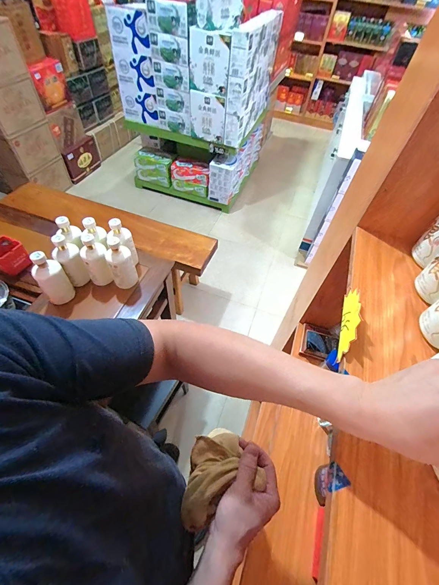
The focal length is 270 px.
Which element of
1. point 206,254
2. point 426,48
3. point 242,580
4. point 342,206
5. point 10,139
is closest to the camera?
point 242,580

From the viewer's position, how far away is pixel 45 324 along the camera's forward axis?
0.801ft

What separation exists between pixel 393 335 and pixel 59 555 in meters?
0.437

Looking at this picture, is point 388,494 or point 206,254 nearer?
point 388,494

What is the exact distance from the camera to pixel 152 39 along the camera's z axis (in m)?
1.872

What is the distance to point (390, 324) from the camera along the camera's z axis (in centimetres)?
40.2

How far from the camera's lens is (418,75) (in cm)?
57.4

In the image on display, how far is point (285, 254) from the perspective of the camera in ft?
7.700

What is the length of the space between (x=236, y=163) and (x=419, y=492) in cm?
245.0

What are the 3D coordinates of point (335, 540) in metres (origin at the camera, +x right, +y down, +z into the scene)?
(0.107, 0.229, 0.248)

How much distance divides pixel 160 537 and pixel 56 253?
0.819 metres

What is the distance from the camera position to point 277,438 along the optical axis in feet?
2.060

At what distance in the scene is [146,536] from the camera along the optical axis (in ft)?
0.965

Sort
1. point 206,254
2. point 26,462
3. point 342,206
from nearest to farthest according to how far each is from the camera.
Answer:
point 26,462 → point 342,206 → point 206,254

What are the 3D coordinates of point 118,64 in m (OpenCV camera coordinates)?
(-0.823, -1.848, 2.174)

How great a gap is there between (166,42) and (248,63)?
57.5 centimetres

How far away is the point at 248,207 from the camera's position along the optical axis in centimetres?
275.5

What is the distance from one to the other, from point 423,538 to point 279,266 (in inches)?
79.12

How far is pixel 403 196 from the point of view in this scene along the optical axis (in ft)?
1.524

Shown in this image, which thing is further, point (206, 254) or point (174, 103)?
point (174, 103)

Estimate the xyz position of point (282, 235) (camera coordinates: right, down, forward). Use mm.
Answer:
(581, -522, 2466)

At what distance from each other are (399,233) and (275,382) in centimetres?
41.0
